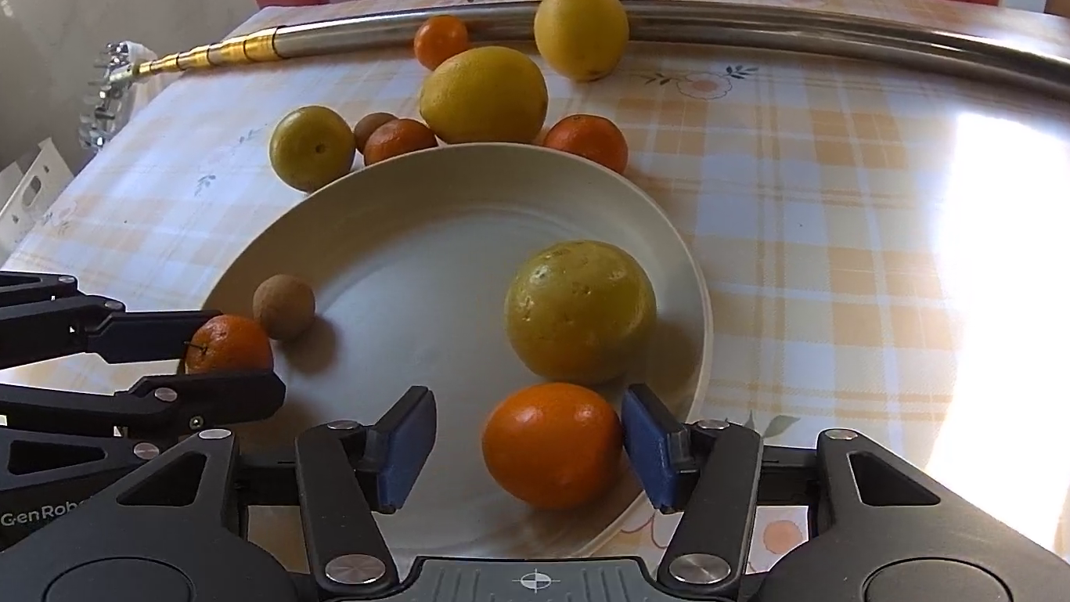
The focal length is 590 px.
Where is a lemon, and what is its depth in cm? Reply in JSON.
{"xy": [488, 93], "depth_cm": 26.2}
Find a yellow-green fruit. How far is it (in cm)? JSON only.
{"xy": [579, 312], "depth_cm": 16.7}
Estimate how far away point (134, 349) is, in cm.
17.7
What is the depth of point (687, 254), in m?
0.192
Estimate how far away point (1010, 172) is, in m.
0.220
